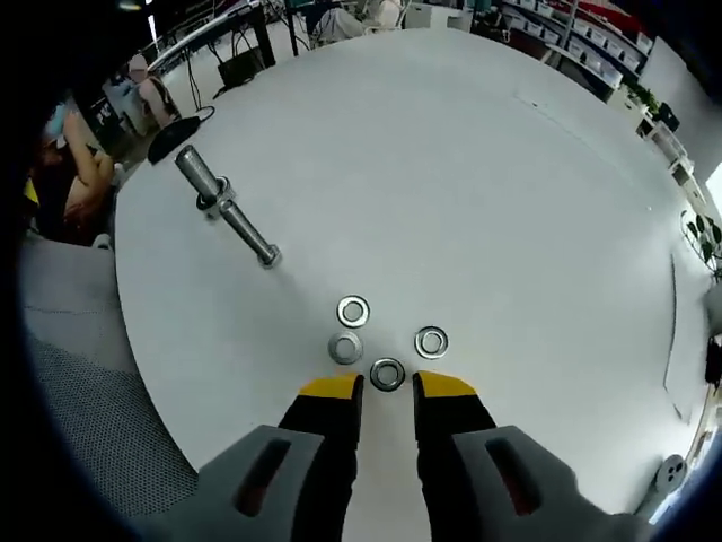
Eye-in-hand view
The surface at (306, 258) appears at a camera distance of 15.2 cm.
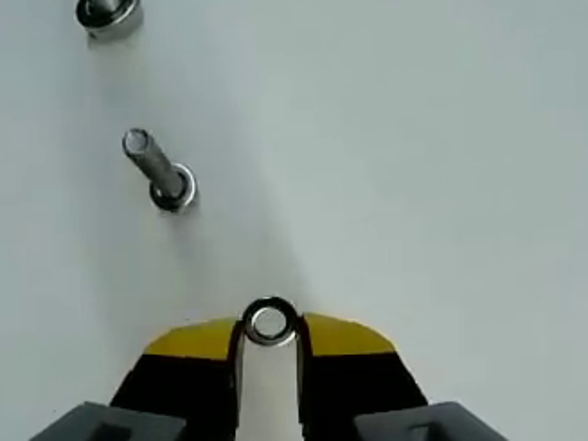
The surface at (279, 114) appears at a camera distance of 17.3 cm.
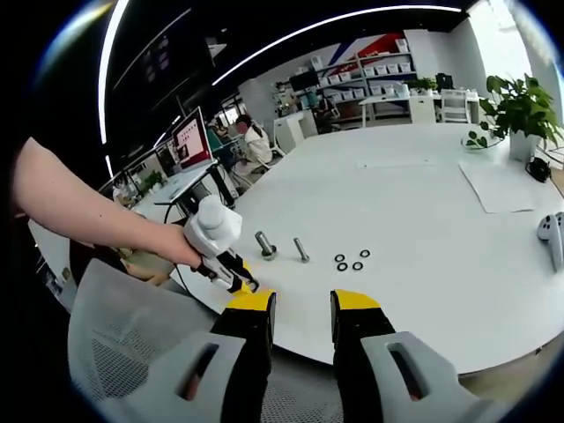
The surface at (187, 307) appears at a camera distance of 31.5 cm.
